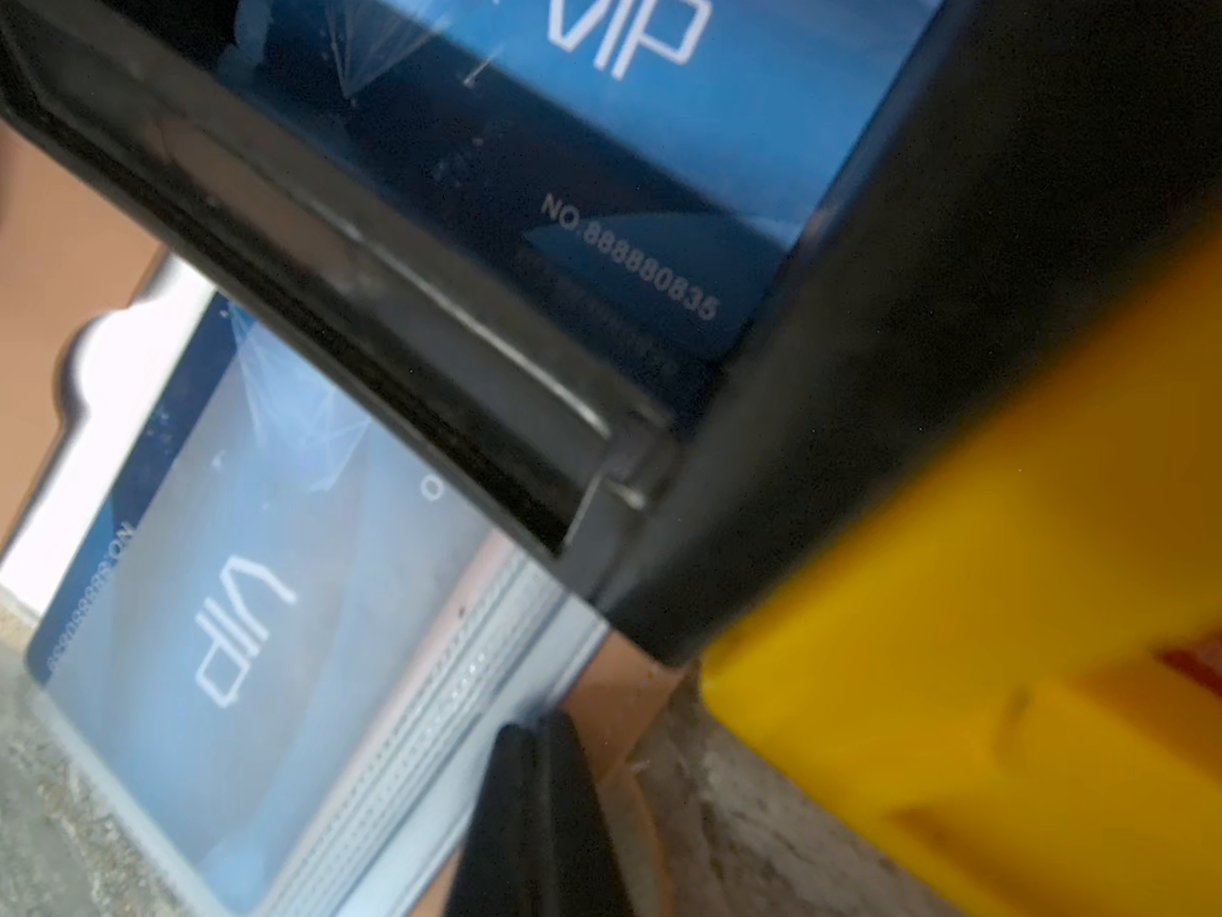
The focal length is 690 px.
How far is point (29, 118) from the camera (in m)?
0.091
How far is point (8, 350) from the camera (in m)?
0.114
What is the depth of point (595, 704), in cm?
9.3
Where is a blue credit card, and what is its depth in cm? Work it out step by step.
Position in the image: (281, 548)
Endpoints: (96, 519), (384, 707)
Apparent size = √((384 − 96)² + (707 − 519)²) = 344 px
Real size ≈ 5.4 cm
Depth = focal length × real size ÷ apparent size = 690 × 5.4 ÷ 344 = 10.8 cm
